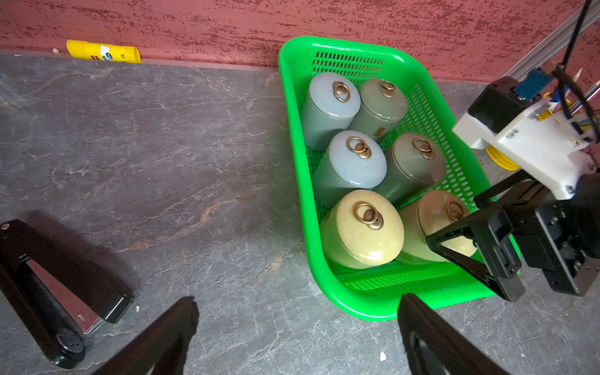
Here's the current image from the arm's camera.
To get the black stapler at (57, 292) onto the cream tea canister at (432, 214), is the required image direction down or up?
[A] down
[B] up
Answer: B
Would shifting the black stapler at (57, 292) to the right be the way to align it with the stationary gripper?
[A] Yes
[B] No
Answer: A
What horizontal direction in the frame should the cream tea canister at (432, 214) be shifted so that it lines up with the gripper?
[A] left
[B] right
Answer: A
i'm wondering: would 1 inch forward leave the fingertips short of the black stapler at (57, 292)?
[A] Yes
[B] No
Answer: A
